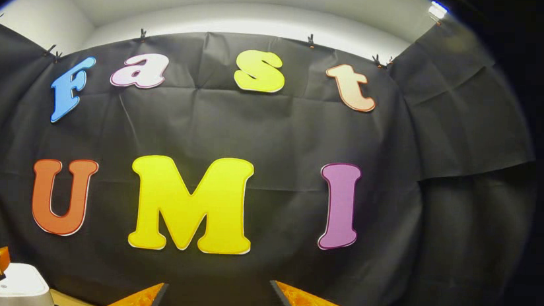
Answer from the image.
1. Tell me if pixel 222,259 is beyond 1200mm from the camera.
No.
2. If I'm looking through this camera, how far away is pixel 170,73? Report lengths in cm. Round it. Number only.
68
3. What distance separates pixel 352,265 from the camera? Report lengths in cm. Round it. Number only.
60
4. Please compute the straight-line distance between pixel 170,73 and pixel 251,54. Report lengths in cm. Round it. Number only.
35
